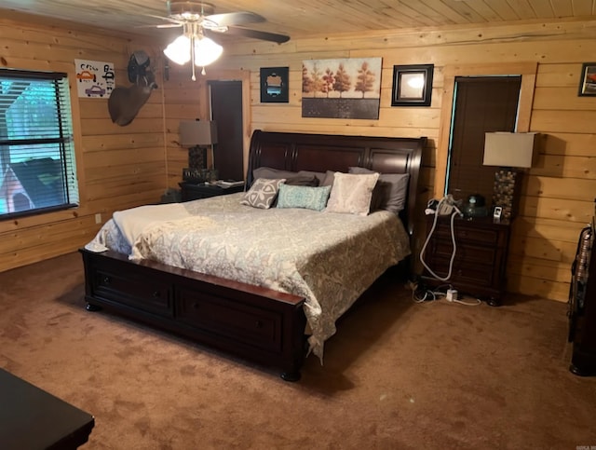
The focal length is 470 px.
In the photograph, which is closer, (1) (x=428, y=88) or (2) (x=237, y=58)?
(1) (x=428, y=88)

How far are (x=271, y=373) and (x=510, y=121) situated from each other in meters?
2.89

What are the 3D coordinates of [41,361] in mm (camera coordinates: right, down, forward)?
(-1575, 840, 2898)

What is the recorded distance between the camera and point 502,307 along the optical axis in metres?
3.85

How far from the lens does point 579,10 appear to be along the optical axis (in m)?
3.38

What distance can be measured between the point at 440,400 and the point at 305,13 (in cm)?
290

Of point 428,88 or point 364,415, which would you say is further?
point 428,88

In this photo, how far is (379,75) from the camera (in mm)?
4441

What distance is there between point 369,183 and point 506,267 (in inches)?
53.3

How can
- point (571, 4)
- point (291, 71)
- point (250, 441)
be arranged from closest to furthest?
point (250, 441), point (571, 4), point (291, 71)

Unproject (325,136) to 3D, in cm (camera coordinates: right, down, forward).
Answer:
(27, -88, 470)

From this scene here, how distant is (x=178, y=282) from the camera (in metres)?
3.11

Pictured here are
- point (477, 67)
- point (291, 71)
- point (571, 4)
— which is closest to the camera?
point (571, 4)

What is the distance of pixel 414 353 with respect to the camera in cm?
309

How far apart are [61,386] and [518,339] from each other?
294cm

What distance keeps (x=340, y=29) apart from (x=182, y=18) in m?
1.83

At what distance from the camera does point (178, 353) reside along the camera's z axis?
3031 millimetres

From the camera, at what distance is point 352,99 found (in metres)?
4.62

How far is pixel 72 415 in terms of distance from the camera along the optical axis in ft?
3.49

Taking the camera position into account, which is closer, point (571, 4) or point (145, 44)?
point (571, 4)

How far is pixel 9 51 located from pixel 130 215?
2.16 metres

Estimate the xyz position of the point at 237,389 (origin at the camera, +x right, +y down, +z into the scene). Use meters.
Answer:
(-0.34, 0.93, 2.65)

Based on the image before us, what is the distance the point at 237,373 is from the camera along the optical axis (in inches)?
111
